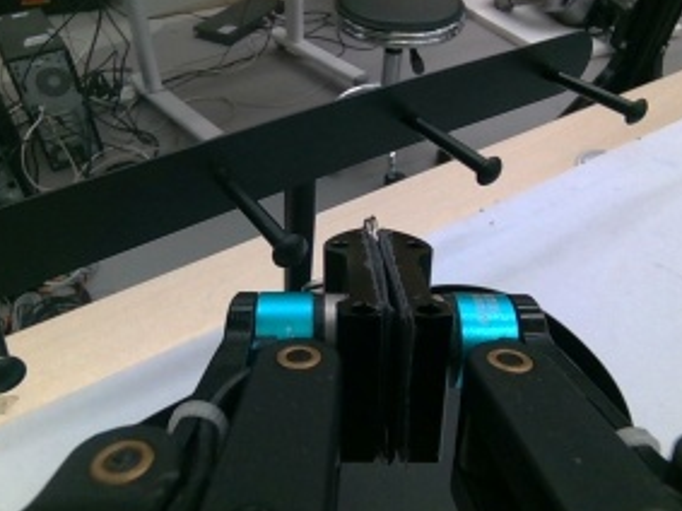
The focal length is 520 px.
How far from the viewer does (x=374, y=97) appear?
0.535ft

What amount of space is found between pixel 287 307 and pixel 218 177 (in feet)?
0.235

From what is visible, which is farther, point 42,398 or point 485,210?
point 485,210

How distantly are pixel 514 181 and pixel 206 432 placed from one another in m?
0.468

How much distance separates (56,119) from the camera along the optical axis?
1390 millimetres

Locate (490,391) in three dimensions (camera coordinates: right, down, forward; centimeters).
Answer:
(1.9, 1.7, 6.6)

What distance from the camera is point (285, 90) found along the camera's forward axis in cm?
193.2

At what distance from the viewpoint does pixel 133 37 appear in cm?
154.2

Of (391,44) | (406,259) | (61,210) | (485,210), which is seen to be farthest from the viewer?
(391,44)

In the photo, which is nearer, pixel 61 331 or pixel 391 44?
pixel 61 331

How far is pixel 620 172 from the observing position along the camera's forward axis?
0.473m

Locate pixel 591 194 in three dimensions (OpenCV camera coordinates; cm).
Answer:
(21.2, -5.2, 44.9)

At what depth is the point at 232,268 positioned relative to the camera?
39.4cm

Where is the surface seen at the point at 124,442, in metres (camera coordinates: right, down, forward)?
(-0.025, 0.021, 0.058)

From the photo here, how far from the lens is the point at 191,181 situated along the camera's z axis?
144mm

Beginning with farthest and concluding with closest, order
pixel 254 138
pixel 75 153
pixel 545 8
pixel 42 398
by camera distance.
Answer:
pixel 545 8, pixel 75 153, pixel 42 398, pixel 254 138

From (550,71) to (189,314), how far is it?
269 millimetres

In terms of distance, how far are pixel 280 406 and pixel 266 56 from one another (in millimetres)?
2232

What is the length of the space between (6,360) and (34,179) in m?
1.613

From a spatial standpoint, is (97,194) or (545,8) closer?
(97,194)

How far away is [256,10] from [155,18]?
0.457 m

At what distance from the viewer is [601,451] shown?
0.056 meters

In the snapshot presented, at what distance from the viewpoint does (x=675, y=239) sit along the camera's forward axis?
0.413 metres
